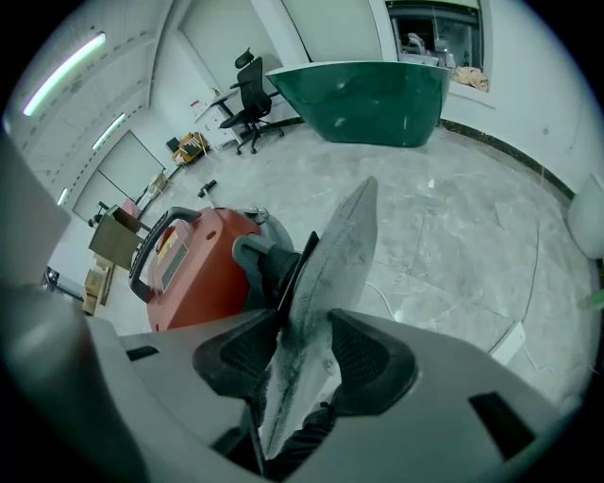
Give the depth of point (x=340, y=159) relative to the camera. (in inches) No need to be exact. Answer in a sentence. The z-distance from the camera to point (x=340, y=159) is 33 in.
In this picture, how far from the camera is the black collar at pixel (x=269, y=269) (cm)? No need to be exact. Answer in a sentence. The camera is separated from the black collar at pixel (x=269, y=269) by 14 cm.
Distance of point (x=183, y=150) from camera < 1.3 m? no
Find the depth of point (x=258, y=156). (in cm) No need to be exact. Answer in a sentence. Measured from the camera, point (x=258, y=156) is 135 cm away.
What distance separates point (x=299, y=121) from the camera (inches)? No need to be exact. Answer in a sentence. The depth of point (x=299, y=121) is 60 in.
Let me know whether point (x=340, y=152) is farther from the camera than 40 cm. yes
